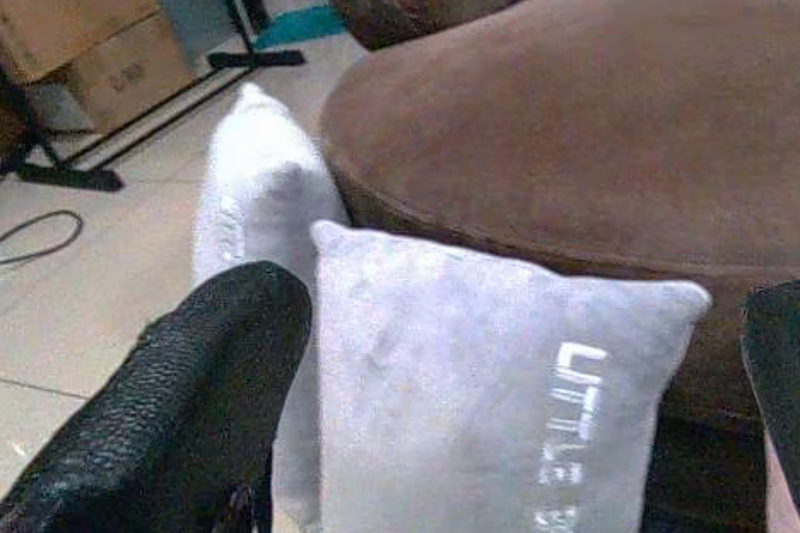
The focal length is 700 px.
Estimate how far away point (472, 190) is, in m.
0.49
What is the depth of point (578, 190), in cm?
45.3
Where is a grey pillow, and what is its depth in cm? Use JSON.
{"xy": [498, 439], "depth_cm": 39.3}
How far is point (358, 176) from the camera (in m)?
0.58
